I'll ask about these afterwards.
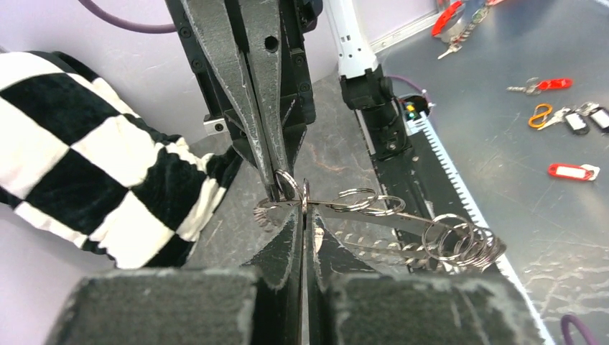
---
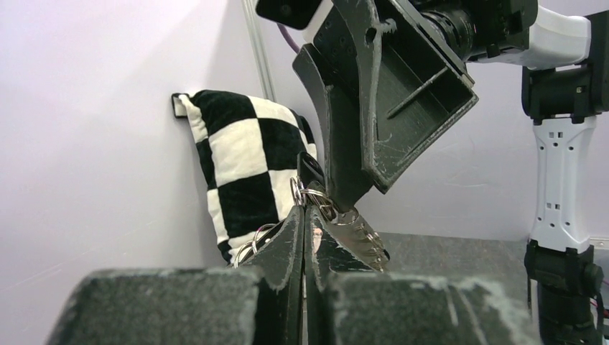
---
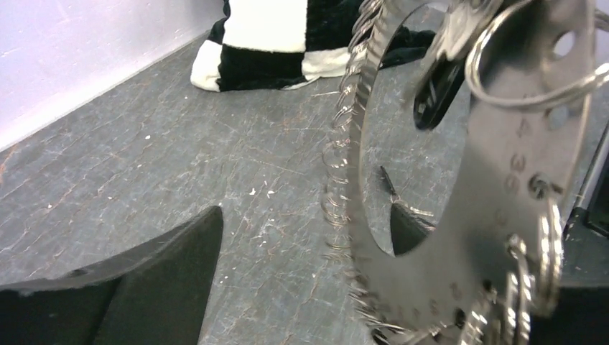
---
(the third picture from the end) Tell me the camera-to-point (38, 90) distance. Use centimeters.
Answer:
Approx. 62.4 centimeters.
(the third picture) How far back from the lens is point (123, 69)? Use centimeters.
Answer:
Approx. 57.0 centimeters.
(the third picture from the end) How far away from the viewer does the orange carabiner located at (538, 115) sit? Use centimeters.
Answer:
Approx. 51.1 centimeters.
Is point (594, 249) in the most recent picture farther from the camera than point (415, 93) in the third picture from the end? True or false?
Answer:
False.
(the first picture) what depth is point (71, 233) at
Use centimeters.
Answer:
Approx. 65.8 centimeters.
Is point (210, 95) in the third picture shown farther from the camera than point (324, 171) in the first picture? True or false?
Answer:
False.
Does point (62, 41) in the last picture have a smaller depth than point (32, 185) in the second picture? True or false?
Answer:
True.
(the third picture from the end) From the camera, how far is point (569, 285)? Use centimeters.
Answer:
Approx. 37.4 centimeters.
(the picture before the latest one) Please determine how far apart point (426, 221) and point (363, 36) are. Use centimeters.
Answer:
Approx. 83.4 centimeters.
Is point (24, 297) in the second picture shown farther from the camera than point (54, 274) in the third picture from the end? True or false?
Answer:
False.
